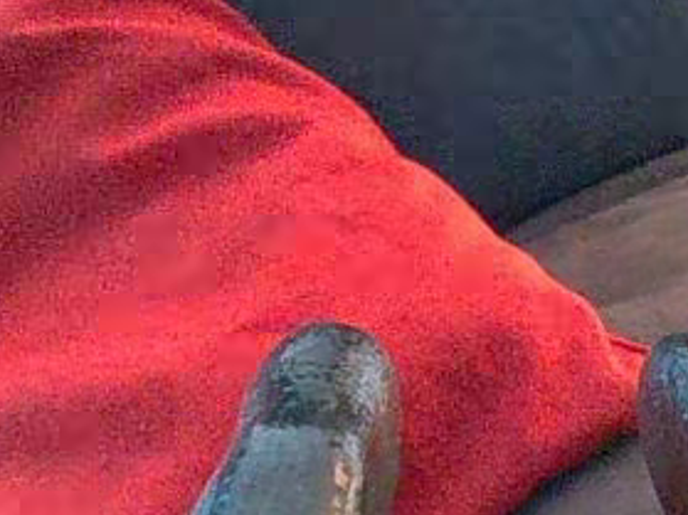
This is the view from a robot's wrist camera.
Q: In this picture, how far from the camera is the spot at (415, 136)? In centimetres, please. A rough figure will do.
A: 53 cm
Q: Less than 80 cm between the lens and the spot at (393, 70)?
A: yep
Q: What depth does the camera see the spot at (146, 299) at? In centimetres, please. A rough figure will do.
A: 39 cm
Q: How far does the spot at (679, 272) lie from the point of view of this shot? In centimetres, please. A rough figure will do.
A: 41 cm
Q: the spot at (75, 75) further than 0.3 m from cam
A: yep
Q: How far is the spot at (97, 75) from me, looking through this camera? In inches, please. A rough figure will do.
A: 18 in
